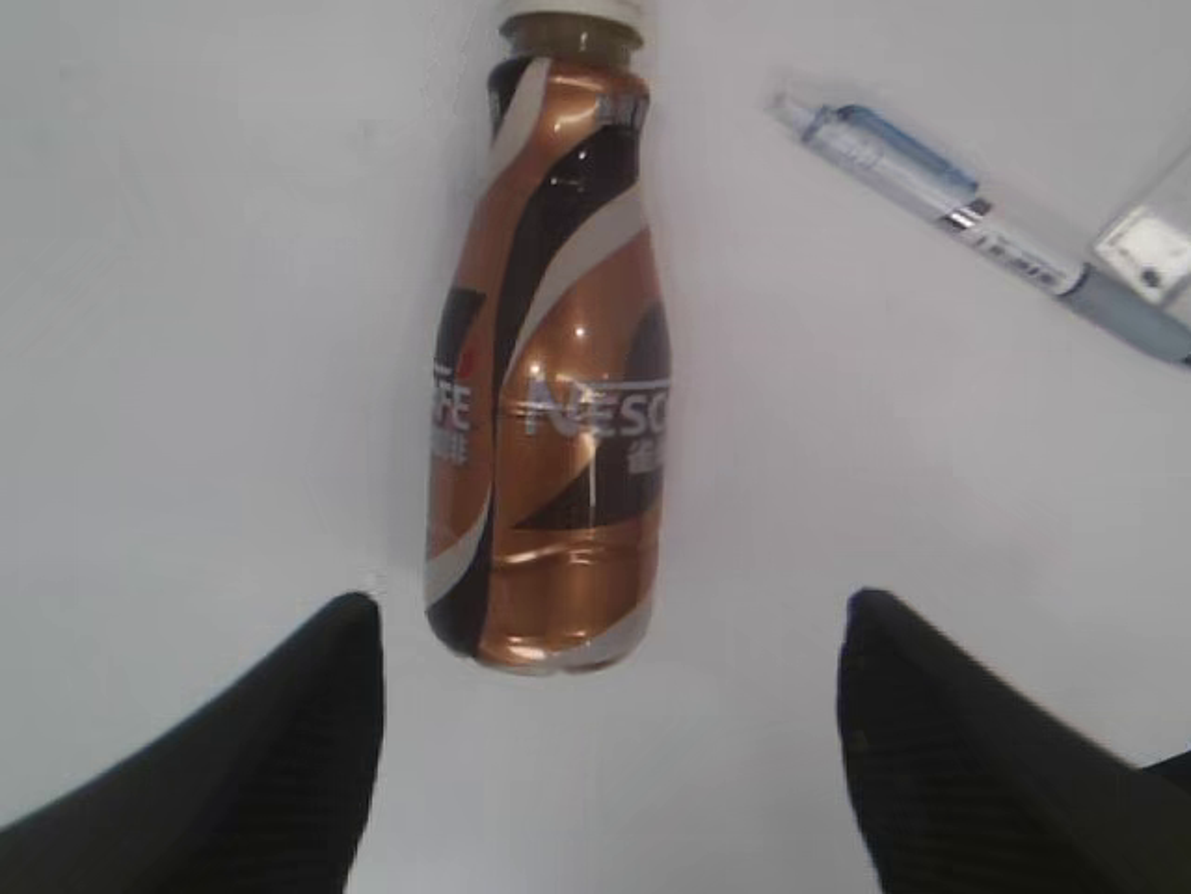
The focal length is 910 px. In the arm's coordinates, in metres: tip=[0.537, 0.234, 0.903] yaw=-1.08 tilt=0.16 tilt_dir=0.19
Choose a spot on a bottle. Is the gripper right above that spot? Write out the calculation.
Bottle: at (551, 352)
Going straight down, the gripper lands at: (591, 480)
Offset right in the picture ≈ -0.009 m
Offset up in the picture ≈ 0.028 m
Picture right, in the arm's axes = (cos(yaw), sin(yaw)) = (cos(-1.08), sin(-1.08)) = (0.471, -0.882)
Picture up, in the arm's axes = (-sin(yaw), cos(yaw)) = (0.882, 0.471)
Move = offset right × picture right + offset up × picture up = -0.009 × (0.471, -0.882) + 0.028 × (0.882, 0.471) = (0.020, 0.021) m
Target = tip + move = (0.537, 0.234) + (0.020, 0.021) = (0.557, 0.255) m
Length of the move = √(0.020² + 0.021²) = 0.029 m
Lined up (within 0.02 m)? 0.029 ≥ 0.02, so no
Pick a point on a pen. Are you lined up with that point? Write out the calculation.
Pen: at (849, 138)
Going straight down, the gripper lands at: (591, 480)
Offset right in the picture ≈ 0.068 m
Offset up in the picture ≈ 0.077 m
Picture right, in the arm's axes = (cos(yaw), sin(yaw)) = (cos(-1.08), sin(-1.08)) = (0.471, -0.882)
Picture up, in the arm's axes = (-sin(yaw), cos(yaw)) = (0.882, 0.471)
Move = offset right × picture right + offset up × picture up = 0.068 × (0.471, -0.882) + 0.077 × (0.882, 0.471) = (0.100, -0.024) m
Target = tip + move = (0.537, 0.234) + (0.100, -0.024) = (0.637, 0.210) m
Length of the move = √(0.100² + (-0.024)²) = 0.103 m
Lined up (within 0.02 m)? 0.103 ≥ 0.02, so no
